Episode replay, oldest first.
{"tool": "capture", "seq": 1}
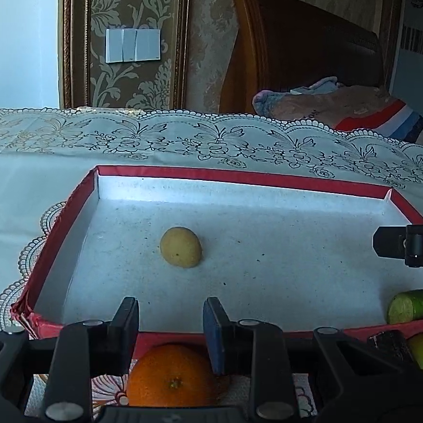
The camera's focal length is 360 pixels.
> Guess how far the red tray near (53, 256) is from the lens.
~23 cm
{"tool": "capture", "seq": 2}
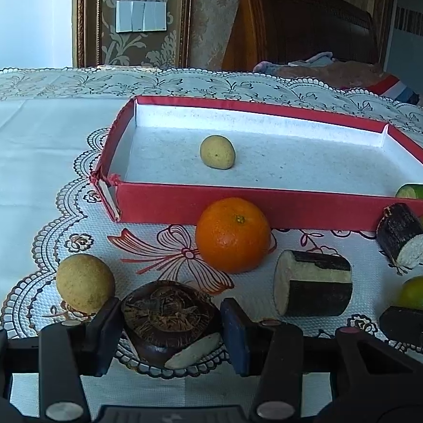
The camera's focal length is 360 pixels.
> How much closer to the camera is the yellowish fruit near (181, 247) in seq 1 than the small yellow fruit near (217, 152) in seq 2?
4 cm
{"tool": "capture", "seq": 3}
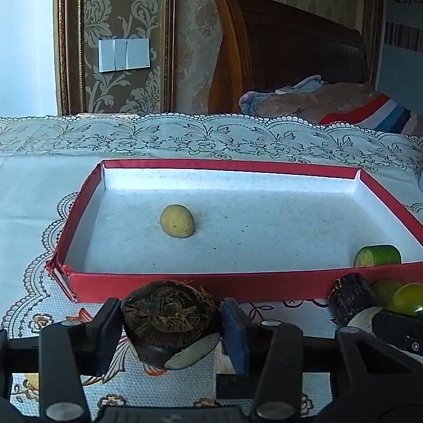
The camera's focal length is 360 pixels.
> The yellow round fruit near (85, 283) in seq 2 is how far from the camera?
~16 cm
